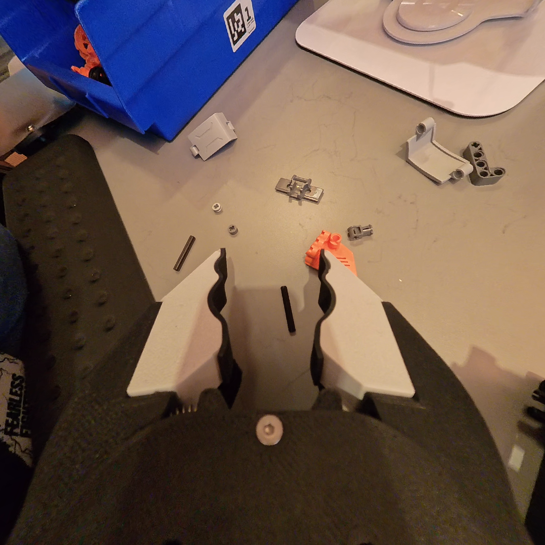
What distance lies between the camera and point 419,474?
0.04 m

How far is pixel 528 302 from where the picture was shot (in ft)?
0.42

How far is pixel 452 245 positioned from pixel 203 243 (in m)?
0.18

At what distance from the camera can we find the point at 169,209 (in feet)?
0.69

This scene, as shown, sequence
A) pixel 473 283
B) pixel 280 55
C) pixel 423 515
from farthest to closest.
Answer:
pixel 280 55 > pixel 473 283 > pixel 423 515

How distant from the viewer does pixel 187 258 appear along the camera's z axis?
0.615 feet

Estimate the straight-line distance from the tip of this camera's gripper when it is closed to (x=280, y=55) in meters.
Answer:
0.24

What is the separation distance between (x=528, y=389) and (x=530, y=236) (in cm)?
8.8

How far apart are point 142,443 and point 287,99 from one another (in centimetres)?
27.3

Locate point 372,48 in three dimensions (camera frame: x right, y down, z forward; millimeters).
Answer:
(95, -212, 216)

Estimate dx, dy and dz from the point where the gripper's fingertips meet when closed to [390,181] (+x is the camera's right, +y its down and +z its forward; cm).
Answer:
(8.8, -5.3, 1.9)

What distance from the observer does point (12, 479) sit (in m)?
0.13

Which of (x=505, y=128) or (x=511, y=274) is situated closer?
(x=511, y=274)

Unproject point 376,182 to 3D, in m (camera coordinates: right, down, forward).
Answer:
(0.079, -0.068, 0.174)

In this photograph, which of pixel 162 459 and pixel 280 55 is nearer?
pixel 162 459

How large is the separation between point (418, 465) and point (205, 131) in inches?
9.76

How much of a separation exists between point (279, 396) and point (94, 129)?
1.172ft

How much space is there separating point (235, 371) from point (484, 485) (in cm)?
12.6

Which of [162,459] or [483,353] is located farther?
[483,353]

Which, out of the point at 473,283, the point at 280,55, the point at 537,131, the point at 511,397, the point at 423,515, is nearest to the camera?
the point at 423,515

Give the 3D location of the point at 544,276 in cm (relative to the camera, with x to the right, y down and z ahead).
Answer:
(15.6, 0.2, 13.1)

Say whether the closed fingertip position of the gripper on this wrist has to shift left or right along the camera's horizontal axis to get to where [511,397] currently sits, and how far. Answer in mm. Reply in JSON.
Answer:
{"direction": "right", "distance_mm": 122}

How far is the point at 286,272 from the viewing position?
0.544 ft

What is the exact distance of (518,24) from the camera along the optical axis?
0.19m

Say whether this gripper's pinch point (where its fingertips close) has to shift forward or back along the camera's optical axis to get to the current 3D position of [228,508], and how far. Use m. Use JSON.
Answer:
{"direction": "back", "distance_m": 0.113}

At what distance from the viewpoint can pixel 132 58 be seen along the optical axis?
17.3 cm

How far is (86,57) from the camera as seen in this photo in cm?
26.9
